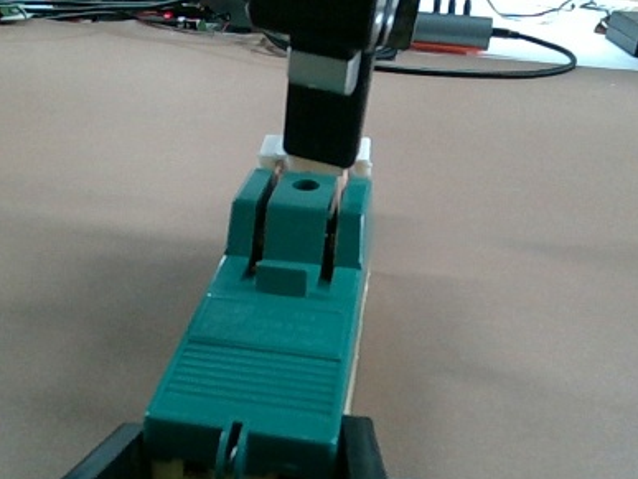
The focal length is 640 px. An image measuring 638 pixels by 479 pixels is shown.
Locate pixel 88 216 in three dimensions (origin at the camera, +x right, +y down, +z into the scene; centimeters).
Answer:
(-10.2, -1.0, 27.9)

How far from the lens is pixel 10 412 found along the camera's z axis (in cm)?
17.4

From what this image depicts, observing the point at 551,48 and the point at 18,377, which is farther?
the point at 551,48

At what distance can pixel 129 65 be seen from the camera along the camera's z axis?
512mm

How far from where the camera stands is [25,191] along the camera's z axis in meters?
0.297

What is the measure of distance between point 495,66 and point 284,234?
16.85 inches

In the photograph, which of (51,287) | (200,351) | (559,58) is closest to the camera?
(200,351)

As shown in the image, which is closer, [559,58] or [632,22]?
[559,58]

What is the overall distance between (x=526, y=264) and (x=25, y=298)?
0.193 meters

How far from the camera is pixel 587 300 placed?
24.2 centimetres

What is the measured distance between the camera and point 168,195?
30.2cm

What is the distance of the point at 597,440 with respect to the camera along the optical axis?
0.590 feet

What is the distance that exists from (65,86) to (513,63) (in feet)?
1.241

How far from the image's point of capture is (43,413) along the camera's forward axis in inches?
6.90

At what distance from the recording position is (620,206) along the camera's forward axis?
1.047ft

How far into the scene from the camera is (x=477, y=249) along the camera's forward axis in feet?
0.892

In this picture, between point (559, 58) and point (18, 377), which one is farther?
point (559, 58)

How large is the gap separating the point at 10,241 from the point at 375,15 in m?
0.178

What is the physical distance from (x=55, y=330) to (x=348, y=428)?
113 mm

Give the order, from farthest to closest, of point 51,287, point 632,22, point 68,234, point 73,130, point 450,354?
point 632,22 > point 73,130 > point 68,234 > point 51,287 > point 450,354

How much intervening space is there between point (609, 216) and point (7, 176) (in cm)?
29.3

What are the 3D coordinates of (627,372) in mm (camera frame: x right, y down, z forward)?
(98, 42, 206)

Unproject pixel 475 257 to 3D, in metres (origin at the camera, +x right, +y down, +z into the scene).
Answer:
(0.064, 0.007, 0.266)
